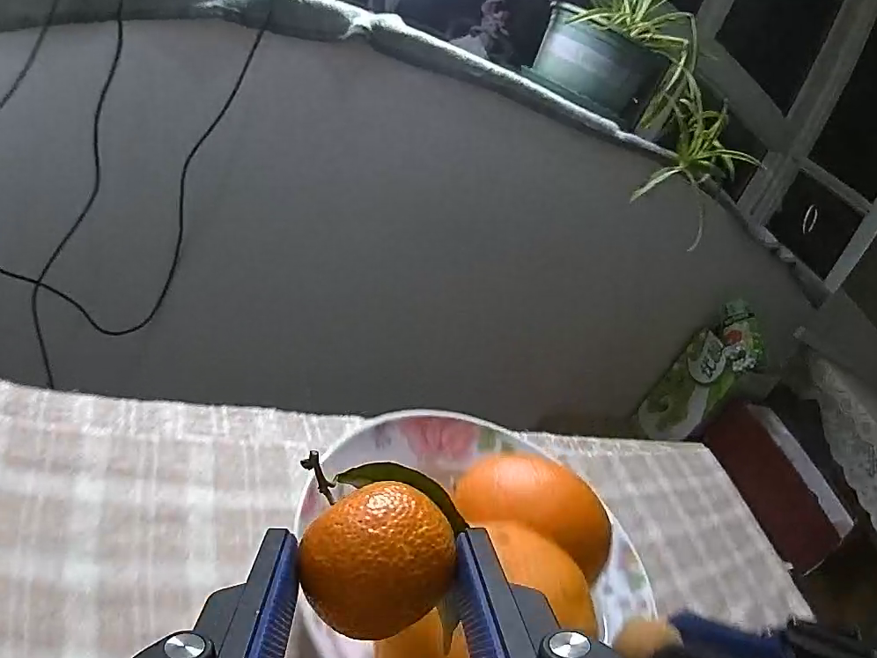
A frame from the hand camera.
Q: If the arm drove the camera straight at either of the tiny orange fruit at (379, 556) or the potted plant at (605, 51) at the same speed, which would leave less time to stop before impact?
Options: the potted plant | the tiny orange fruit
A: the tiny orange fruit
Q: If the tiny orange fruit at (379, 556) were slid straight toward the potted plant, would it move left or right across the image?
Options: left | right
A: right
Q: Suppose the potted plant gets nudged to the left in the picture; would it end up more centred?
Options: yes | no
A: yes
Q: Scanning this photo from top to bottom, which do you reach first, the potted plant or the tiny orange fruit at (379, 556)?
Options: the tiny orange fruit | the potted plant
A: the potted plant
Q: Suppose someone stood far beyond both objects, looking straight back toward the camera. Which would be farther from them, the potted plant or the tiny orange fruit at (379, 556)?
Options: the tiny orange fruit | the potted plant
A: the tiny orange fruit
